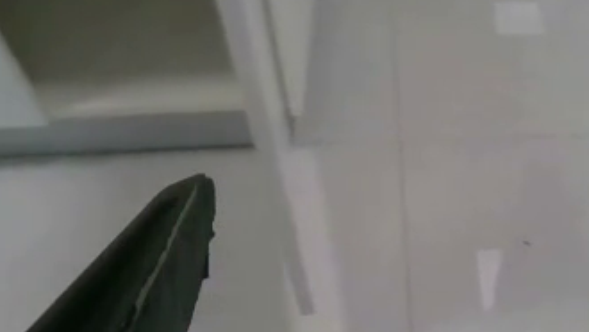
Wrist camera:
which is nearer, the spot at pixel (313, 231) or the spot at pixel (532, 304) the spot at pixel (532, 304)
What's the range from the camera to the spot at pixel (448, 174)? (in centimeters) around 94.3 centimetres
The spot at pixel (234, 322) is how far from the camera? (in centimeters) around 82.0 centimetres
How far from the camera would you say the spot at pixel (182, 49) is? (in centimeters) around 106.7 centimetres
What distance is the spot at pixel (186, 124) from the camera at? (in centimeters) around 106.0 centimetres
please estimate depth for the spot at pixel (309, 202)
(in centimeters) around 94.7 centimetres
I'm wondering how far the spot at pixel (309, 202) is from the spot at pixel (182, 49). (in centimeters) around 35.3 centimetres
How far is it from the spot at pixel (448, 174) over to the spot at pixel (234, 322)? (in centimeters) around 41.1 centimetres
